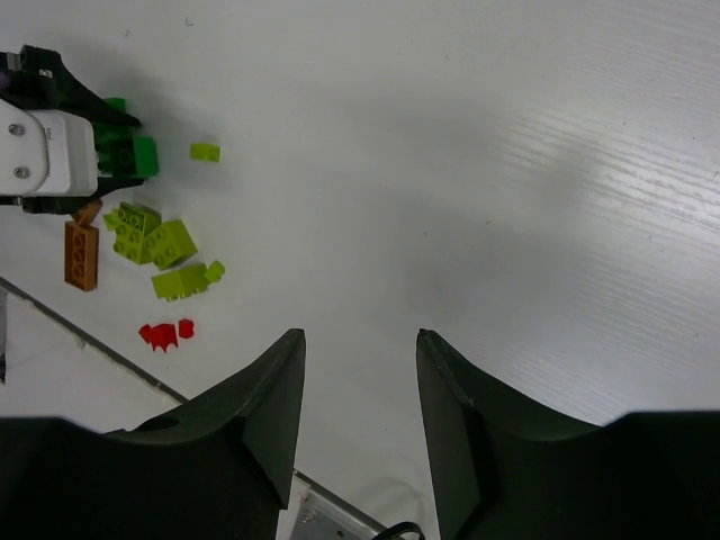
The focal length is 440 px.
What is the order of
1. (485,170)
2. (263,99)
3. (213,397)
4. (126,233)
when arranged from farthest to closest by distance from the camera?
(126,233)
(263,99)
(485,170)
(213,397)

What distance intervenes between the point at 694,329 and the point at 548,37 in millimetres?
182

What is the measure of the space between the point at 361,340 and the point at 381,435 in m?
0.078

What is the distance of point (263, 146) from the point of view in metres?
0.330

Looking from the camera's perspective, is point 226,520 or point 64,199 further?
point 64,199

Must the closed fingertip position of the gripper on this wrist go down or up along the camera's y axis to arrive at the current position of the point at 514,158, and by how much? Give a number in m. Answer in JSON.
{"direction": "up", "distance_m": 0.092}

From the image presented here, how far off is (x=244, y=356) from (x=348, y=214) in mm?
160

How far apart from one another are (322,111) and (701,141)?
22.4 cm

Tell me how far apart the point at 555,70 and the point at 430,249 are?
12.7cm

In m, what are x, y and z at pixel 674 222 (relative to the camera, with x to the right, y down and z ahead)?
(0.167, -0.029, 0.238)

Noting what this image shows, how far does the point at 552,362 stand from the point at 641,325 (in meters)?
0.055

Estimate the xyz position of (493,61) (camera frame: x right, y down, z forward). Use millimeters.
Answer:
(73, -125, 257)

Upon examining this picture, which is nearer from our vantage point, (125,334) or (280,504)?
(280,504)

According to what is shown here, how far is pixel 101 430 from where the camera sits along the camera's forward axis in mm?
476

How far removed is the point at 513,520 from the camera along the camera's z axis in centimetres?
6.1

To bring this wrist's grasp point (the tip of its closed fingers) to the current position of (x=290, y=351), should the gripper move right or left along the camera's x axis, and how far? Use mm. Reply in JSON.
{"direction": "left", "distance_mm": 18}

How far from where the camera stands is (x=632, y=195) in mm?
243

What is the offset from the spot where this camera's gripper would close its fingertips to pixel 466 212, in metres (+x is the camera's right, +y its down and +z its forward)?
(0.065, -0.062, 0.133)

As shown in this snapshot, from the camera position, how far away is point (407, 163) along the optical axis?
0.290 meters

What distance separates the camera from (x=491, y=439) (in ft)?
0.213

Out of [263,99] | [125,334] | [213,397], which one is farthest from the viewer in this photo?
[125,334]

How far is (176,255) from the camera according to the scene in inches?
14.32

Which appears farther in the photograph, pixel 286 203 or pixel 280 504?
pixel 286 203

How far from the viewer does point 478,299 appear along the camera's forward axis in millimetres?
290

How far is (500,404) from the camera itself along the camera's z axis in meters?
0.084

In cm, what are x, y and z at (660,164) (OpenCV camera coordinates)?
(15.8, -5.9, 23.5)

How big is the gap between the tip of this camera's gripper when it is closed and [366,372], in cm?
19.5
